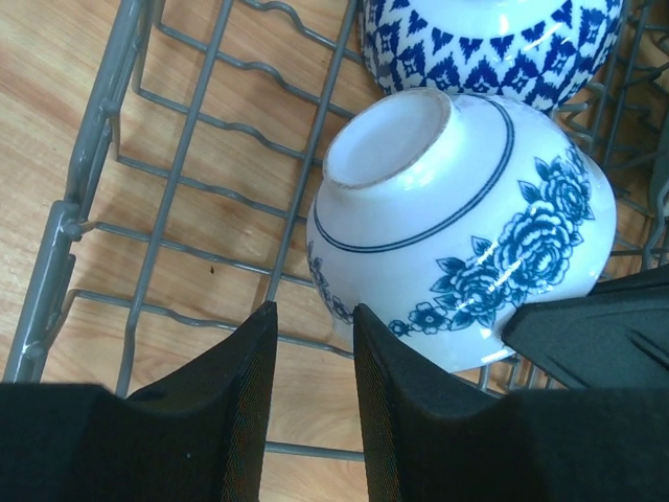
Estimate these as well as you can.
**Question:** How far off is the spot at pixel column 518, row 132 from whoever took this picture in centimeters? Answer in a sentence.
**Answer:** Relative to the camera, the spot at pixel column 518, row 132 sits at a depth of 13.9 cm.

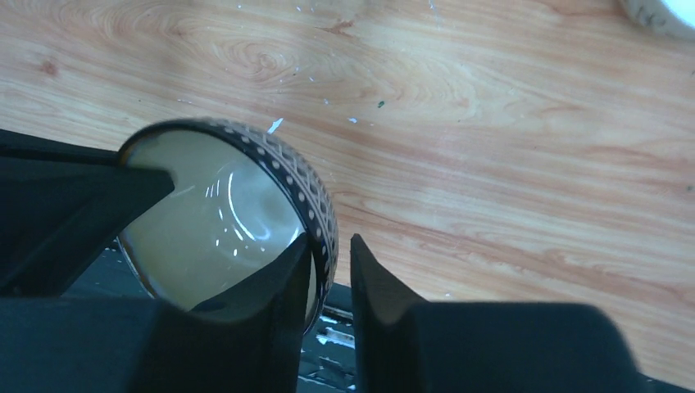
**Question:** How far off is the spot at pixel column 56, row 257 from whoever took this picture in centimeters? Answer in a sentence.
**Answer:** Relative to the camera, the spot at pixel column 56, row 257 sits at a depth of 13.8 cm.

